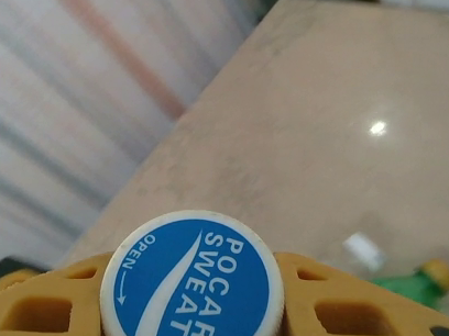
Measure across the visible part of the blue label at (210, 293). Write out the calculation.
Real span ≈ 2.6 cm
Edge pixels: (116, 293), (269, 293)
Apparent span = 269 − 116 = 153 px
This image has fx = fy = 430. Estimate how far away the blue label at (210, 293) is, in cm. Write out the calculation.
Distance from the camera = focal length × real span ÷ apparent span = 430 × 2.6 ÷ 153 = 7.3 cm
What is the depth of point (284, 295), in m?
0.075
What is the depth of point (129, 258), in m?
0.078
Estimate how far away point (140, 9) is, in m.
0.744
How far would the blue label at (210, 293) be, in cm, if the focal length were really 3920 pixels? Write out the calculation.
Distance from the camera = focal length × real span ÷ apparent span = 3920 × 2.6 ÷ 153 = 66.6 cm
